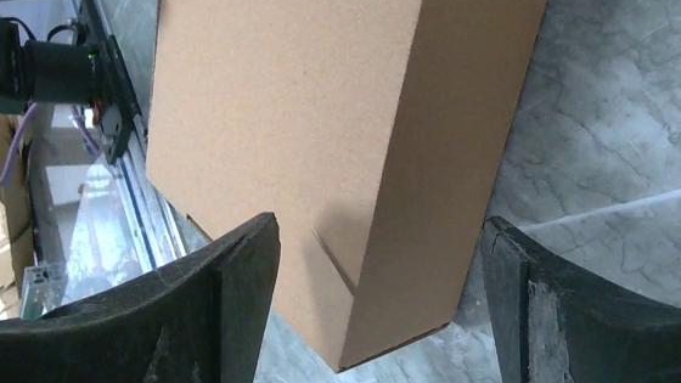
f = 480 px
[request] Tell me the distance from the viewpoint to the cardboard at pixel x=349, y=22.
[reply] 14.3 cm.
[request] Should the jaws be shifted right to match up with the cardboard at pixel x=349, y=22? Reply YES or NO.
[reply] NO
